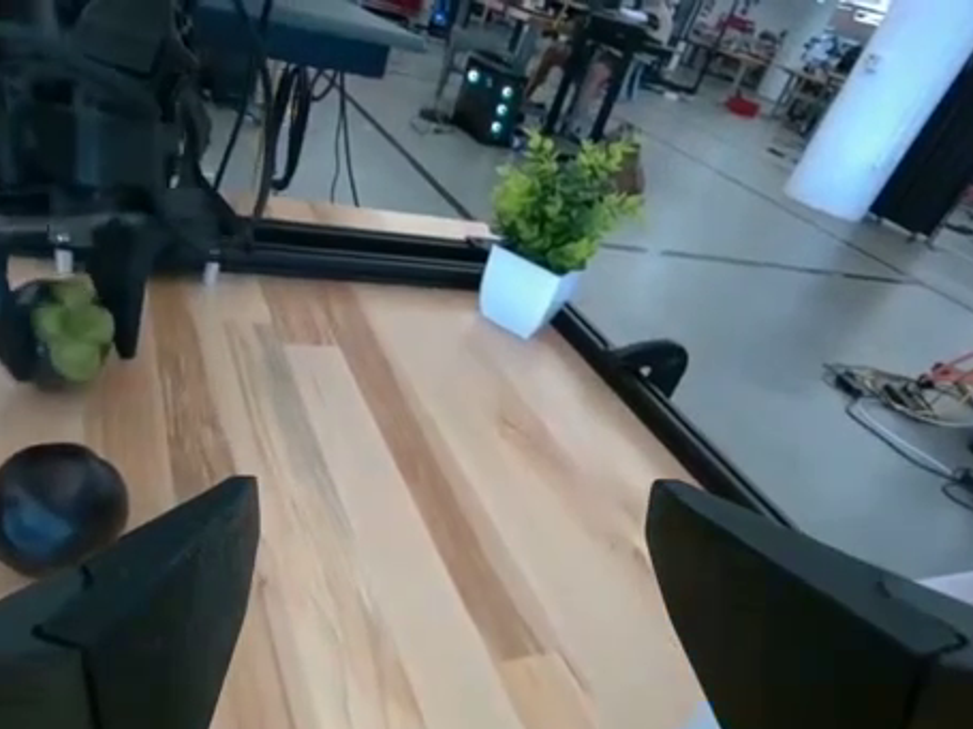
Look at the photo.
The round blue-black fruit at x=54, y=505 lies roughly 22.5 centimetres from the fingertips.
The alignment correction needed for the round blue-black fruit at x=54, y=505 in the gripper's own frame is 14.7 centimetres left and 8.4 centimetres down.
